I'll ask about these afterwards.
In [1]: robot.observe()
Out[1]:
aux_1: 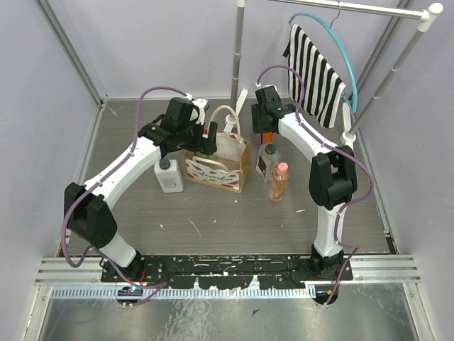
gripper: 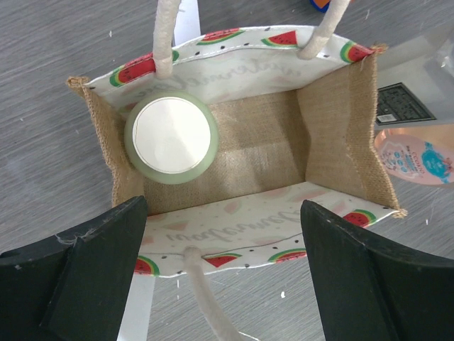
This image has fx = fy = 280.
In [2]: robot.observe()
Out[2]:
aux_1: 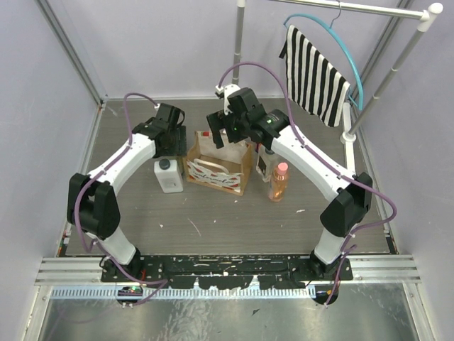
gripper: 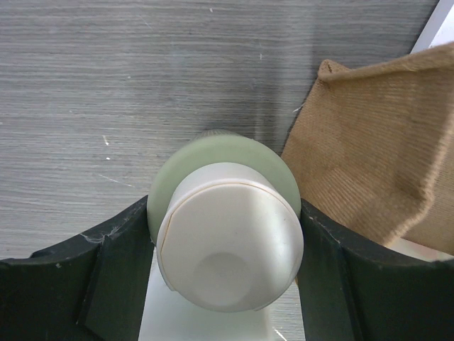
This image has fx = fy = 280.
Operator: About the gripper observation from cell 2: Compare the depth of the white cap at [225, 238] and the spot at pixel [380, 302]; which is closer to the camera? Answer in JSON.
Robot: {"result": "spot at pixel [380, 302]"}
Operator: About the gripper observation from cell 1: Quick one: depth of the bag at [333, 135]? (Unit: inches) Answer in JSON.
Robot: {"result_in": 10.1}
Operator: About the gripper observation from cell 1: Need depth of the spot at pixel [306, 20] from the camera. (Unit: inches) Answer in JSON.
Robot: {"result_in": 13.4}
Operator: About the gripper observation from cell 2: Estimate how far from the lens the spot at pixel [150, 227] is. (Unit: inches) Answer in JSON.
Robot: {"result_in": 5.1}
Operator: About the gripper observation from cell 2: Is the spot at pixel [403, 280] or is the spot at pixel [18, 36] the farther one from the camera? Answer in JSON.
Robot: {"result": "spot at pixel [18, 36]"}
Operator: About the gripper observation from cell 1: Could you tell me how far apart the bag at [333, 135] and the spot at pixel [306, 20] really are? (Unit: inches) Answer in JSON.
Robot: {"result_in": 6.9}
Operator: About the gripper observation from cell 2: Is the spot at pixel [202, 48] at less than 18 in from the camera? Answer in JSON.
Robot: {"result": true}
